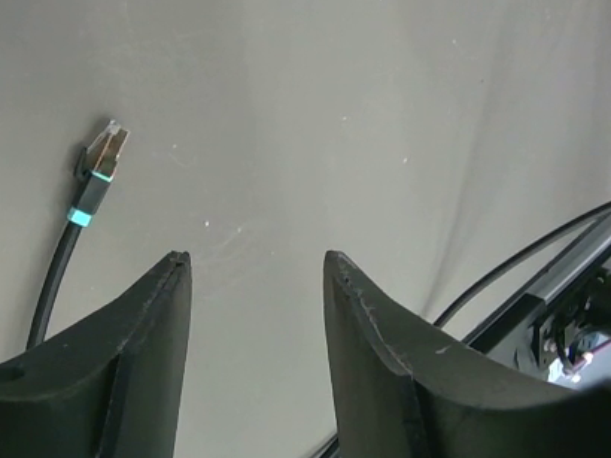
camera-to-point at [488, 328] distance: 547 mm
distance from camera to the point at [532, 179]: 487 mm
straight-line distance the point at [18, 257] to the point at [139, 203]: 55 mm
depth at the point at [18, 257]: 226 mm
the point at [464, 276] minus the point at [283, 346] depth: 113 mm
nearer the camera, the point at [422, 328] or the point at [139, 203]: The point at [422, 328]
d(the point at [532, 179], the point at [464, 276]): 100 mm
